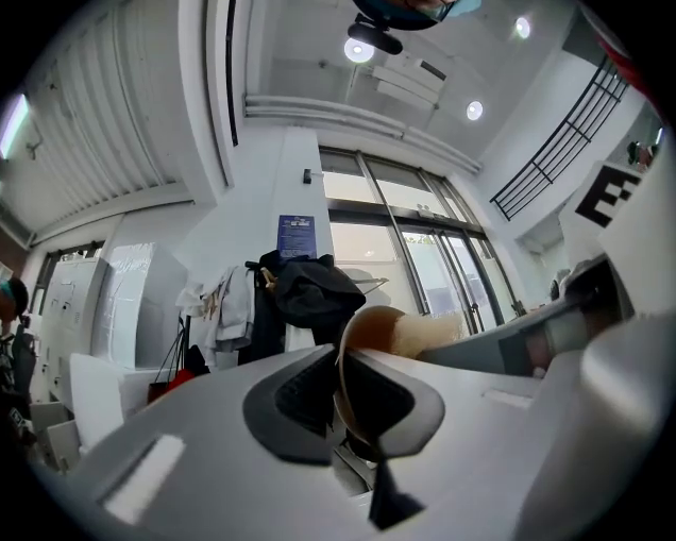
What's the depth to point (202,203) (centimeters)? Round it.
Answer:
That's 118 centimeters.
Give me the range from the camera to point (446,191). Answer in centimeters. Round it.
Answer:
350 centimeters from the camera.
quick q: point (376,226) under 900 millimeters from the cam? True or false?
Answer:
False
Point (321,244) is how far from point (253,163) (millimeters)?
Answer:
I get 1490 millimeters.
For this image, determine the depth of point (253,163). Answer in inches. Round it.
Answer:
Point (253,163) sits about 64 inches away.
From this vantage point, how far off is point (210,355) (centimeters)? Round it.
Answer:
Estimated at 51 centimeters.
